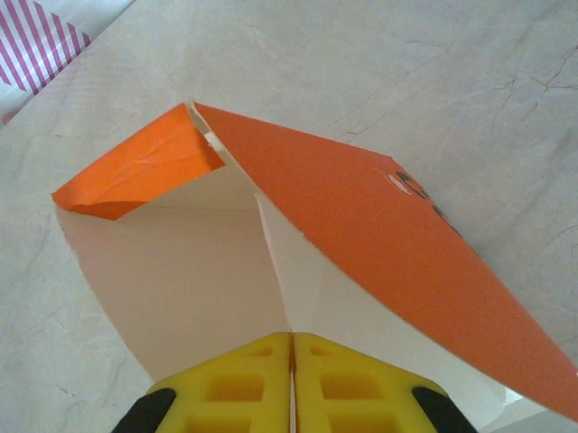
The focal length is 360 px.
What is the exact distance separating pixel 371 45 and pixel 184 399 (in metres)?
0.19

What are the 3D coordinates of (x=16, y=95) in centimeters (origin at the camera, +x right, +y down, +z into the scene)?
(-24.6, -11.2, 32.2)

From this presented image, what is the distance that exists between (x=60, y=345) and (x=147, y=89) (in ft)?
0.68

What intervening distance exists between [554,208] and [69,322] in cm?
31.4

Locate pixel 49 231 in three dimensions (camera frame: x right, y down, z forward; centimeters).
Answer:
(-19.5, 1.1, 29.1)

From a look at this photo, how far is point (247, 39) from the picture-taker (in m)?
0.23

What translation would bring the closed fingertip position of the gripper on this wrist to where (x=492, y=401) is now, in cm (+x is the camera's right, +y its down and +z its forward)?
(8.6, 4.3, 5.6)

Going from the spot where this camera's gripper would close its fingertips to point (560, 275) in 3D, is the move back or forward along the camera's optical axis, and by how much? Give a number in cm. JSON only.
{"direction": "forward", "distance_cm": 5.2}

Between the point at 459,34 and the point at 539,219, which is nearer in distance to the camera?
the point at 539,219

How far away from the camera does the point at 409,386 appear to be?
63 millimetres

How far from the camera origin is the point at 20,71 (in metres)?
0.30

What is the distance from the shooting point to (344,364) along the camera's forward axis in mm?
72

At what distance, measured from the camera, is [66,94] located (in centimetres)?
30.1

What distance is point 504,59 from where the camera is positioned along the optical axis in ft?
0.53

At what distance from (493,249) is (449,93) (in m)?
0.08

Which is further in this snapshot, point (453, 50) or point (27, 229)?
point (27, 229)

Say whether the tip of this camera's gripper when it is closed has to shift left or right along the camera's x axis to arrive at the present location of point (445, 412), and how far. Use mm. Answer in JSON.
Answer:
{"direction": "right", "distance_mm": 24}

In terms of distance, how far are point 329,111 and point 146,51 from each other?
16.0cm

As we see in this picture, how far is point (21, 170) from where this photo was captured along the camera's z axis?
1.044 feet

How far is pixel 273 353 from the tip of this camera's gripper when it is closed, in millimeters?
17

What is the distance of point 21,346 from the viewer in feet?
0.95

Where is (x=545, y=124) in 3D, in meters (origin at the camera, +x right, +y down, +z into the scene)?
(0.114, -0.041, 0.153)

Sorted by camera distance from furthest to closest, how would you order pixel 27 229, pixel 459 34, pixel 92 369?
pixel 27 229, pixel 92 369, pixel 459 34

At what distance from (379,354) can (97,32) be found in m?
0.33

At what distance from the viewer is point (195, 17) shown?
0.814ft

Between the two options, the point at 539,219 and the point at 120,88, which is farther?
the point at 120,88

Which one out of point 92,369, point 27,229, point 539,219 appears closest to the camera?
point 539,219
